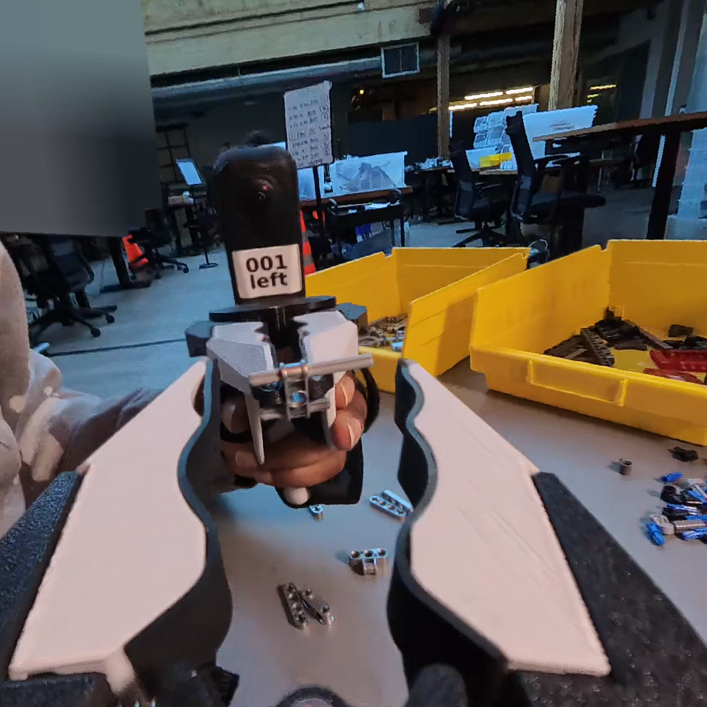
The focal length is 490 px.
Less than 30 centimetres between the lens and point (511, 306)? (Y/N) N
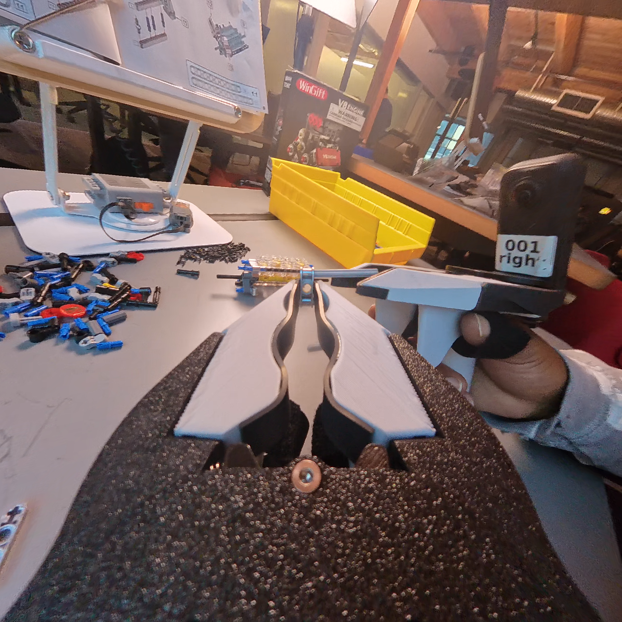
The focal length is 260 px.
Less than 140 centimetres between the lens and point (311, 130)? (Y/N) Y
